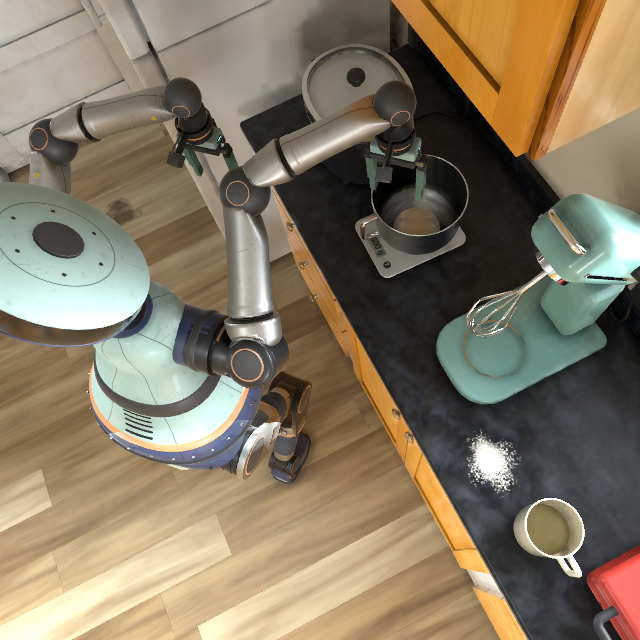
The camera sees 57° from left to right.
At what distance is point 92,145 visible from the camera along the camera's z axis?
2.79 metres

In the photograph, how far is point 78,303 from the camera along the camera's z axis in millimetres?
776

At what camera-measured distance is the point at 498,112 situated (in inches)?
29.04

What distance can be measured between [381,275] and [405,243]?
0.392ft

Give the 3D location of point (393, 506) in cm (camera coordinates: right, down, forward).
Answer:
(25.6, 64.9, 204.2)

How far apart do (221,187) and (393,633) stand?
5.227 feet

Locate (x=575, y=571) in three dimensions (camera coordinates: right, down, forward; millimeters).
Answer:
(441, 434, 1011)

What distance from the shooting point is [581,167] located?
1188 mm

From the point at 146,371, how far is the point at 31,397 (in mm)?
1526

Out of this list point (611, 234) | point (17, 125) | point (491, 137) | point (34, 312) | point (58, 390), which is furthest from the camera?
point (17, 125)

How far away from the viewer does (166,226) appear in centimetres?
257.4

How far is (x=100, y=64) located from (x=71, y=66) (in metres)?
0.12

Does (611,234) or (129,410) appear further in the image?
(129,410)

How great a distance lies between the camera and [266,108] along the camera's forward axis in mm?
1674

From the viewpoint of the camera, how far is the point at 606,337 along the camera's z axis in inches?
49.56

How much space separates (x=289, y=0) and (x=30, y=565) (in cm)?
203.5

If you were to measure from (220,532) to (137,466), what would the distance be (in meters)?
0.41

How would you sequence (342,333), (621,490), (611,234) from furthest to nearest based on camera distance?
(342,333), (621,490), (611,234)

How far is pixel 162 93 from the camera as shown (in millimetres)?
1041

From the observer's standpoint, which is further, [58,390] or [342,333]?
[58,390]

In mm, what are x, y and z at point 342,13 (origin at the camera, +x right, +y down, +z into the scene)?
(58, -791, 1514)

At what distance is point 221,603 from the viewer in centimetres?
198.9

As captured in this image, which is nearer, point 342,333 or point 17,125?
point 342,333
